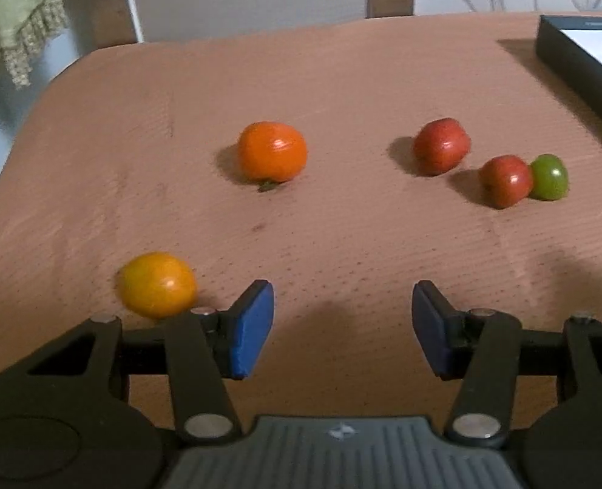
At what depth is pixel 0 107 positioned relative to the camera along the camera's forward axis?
0.526m

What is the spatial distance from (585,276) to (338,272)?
0.439ft

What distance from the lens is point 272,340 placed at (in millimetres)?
208

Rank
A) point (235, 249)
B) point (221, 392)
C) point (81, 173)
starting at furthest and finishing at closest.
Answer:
point (81, 173)
point (235, 249)
point (221, 392)

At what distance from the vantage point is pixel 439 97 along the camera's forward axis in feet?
1.082

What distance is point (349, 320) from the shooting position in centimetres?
21.1

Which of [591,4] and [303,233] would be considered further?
[591,4]

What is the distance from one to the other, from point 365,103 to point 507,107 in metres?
0.113

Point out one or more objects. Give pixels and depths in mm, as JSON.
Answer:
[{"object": "red fruit", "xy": [440, 146], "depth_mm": 253}, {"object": "table", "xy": [345, 96], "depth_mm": 339}, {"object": "orange fruit", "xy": [273, 152], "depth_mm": 255}, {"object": "yellow-orange fruit", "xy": [157, 284], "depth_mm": 205}, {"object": "green fruit", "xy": [550, 176], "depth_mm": 236}]

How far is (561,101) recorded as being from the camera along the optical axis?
317 mm

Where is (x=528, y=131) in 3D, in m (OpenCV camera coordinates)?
(0.165, -0.080, 0.294)

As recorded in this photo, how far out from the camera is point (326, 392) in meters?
0.188

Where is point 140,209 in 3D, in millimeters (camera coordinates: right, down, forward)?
(-101, -20, 273)

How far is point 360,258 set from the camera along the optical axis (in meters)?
0.234

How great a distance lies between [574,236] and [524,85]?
0.175 m

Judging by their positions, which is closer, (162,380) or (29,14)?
(162,380)

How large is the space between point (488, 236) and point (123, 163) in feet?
0.811

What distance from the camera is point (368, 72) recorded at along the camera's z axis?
0.362 meters
